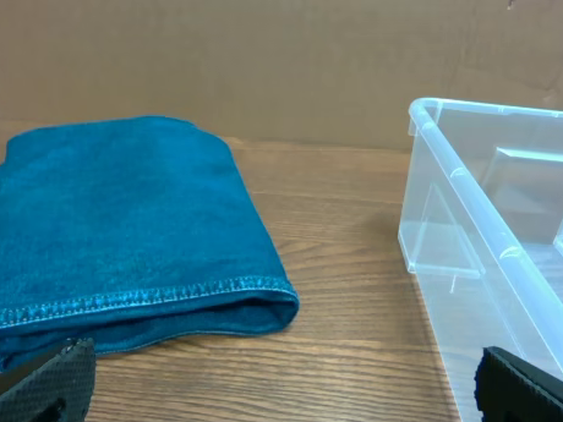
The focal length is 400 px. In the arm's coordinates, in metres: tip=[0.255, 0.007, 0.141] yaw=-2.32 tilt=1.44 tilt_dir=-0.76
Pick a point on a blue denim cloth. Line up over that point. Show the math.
Blue denim cloth: pixel (129, 261)
Going straight down, the gripper lands: below the image
Error right in the image ≈ -0.099 m
Error up in the image ≈ 0.154 m
Image right, in the arm's axes = (cos(yaw), sin(yaw)) = (cos(-2.32), sin(-2.32)) = (-0.681, -0.732)
Image up, in the arm's axes = (-sin(yaw), cos(yaw)) = (0.732, -0.681)
Move = error right × image right + error up × image up = -0.099 × (-0.681, -0.732) + 0.154 × (0.732, -0.681) = (0.180, -0.032) m
New position = tip + move = (0.255, 0.007) + (0.180, -0.032) = (0.435, -0.025) m
Distance to move = √(0.180² + (-0.032)²) = 0.183 m
Lined up to begin with (within 0.02 m)? 0.183 ≥ 0.02, so no
